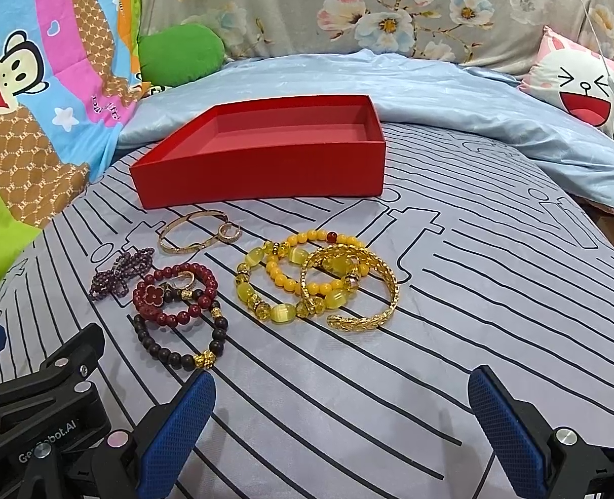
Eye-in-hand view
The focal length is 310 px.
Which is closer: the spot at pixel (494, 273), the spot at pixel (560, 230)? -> Should be the spot at pixel (494, 273).
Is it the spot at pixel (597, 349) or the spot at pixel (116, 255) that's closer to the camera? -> That's the spot at pixel (597, 349).
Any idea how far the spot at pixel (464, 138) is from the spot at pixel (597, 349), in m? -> Estimated: 0.371 m.
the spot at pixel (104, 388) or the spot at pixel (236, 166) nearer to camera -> I'd say the spot at pixel (104, 388).
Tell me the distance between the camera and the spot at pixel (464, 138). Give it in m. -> 0.410 m from the camera.
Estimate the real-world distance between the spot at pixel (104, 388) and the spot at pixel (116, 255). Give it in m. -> roughly 0.135 m
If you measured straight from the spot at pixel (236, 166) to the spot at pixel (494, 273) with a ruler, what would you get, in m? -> Best guess: 0.219 m.
